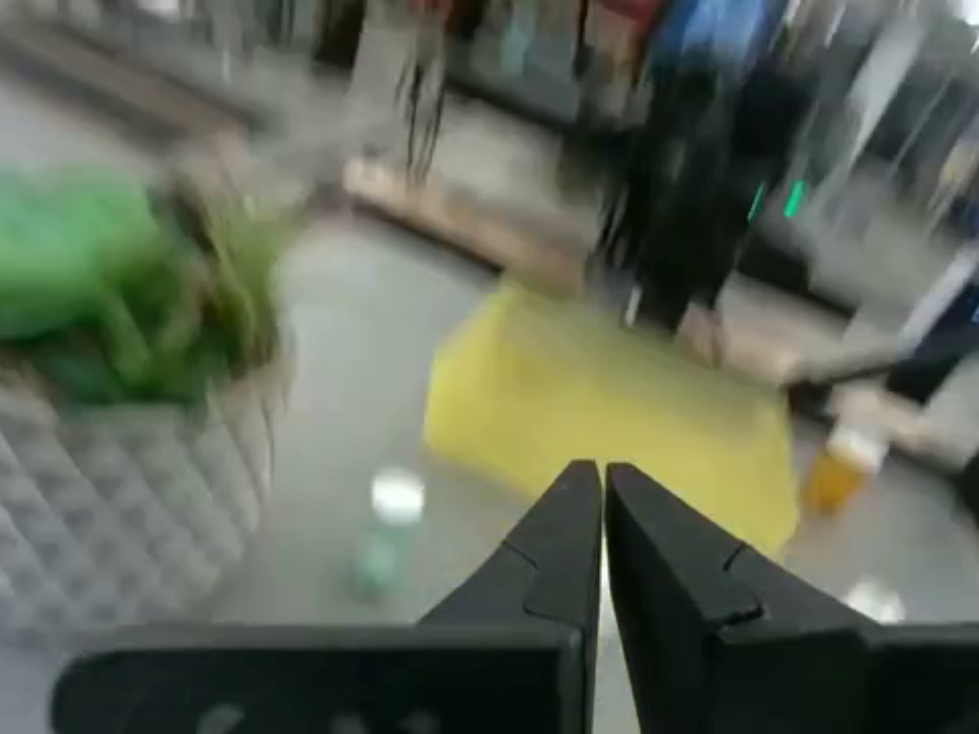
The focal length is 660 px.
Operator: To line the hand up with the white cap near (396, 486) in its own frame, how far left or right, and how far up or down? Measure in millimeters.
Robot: Left: 83 millimeters; down: 108 millimeters
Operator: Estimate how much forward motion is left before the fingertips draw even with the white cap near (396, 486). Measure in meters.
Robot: 0.190 meters
